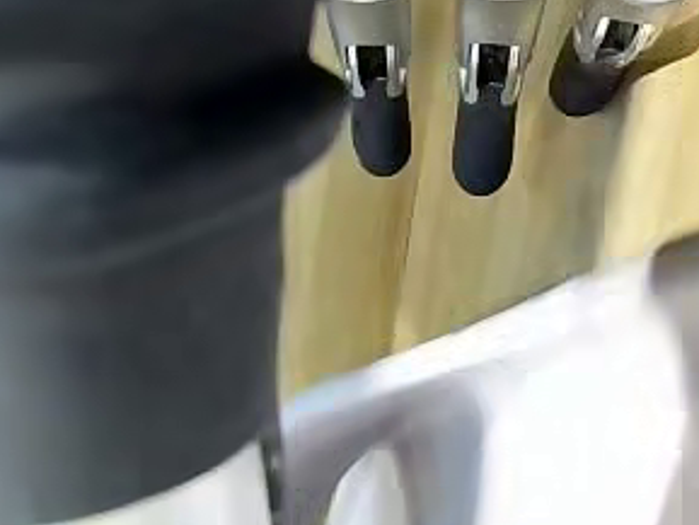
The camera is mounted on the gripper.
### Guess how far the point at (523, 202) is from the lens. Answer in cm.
16.5 cm

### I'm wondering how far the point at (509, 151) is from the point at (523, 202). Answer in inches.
1.0 in

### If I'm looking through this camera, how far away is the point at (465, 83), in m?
0.132 m

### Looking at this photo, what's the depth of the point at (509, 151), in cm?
14.1 cm

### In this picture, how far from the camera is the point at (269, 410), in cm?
7.3 cm

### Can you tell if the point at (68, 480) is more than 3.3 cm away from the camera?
yes

